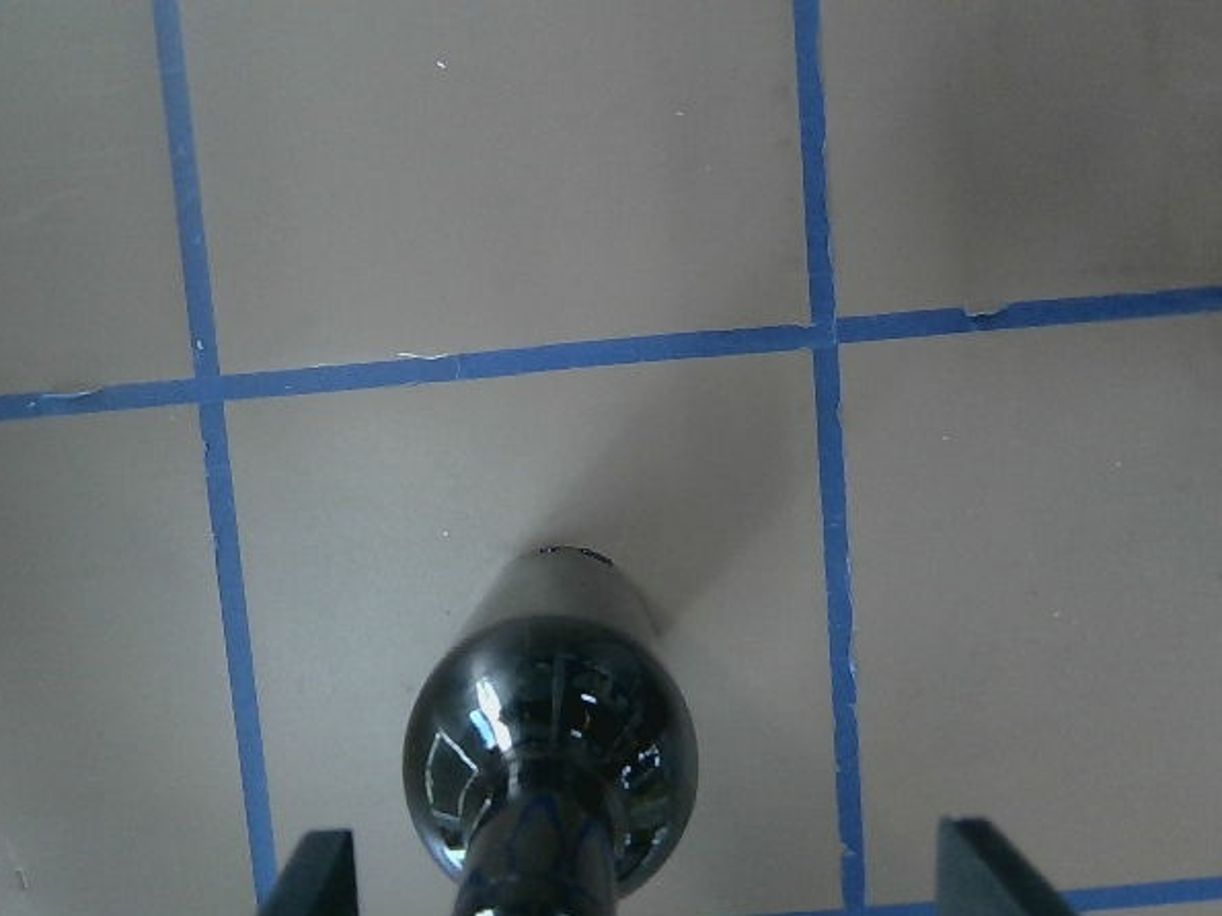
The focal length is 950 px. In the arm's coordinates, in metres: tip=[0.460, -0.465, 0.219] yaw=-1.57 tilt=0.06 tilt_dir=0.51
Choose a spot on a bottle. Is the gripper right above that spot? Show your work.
Bottle: at (555, 762)
Where the gripper would land: (630, 741)
Error right in the image ≈ -0.017 m
Error up in the image ≈ 0.000 m
Image right, in the arm's axes = (cos(yaw), sin(yaw)) = (cos(-1.57), sin(-1.57)) = (0.001, -1.000)
Image up, in the arm's axes = (-sin(yaw), cos(yaw)) = (1.000, 0.001)
Move = error right × image right + error up × image up = -0.017 × (0.001, -1.000) + 0.000 × (1.000, 0.001) = (0.000, 0.017) m
Goal = tip + move = (0.460, -0.465) + (0.000, 0.017) = (0.460, -0.448) m
Distance to move = √(0.000² + 0.017²) = 0.017 m
Lined up (within 0.02 m)? 0.017 < 0.02, so yes
